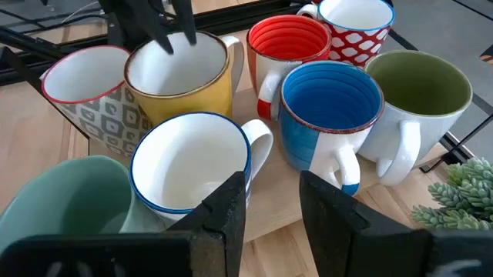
Tell me how far the end effector's fingertips are from the red mug at (289, 46). In mm, please. Format: JSON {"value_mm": 235}
Tell me the horizontal and vertical moves to align the end effector with the grey-patterned mug at (81, 92). In mm, please. Format: JSON Count left and up as positive. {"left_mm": 189, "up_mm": 10}
What does the arm have to do, in the gripper's frame, to bring its fingertips to the olive green mug at (420, 95)? In mm, please. Format: JSON Positive means left and up and forward. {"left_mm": -172, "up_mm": 6, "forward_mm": 173}
Tell me the distance from the viewpoint to the blue mug at (331, 115). In mm, please. Format: JSON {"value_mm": 263}
Which side would I find the blue mug at (331, 115) on relative to my fingers, left or right? Format: JSON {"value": "right"}
In the gripper's own frame, what is the left/right and up/down move toward the teal mug at (54, 203)? In mm, please. Format: JSON Count left and up as positive. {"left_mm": 164, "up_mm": -59}
What horizontal-and-vertical displacement aligns the gripper with the yellow mug at (181, 73)? In mm, please. Format: JSON Positive means left and up. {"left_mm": 82, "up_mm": 29}
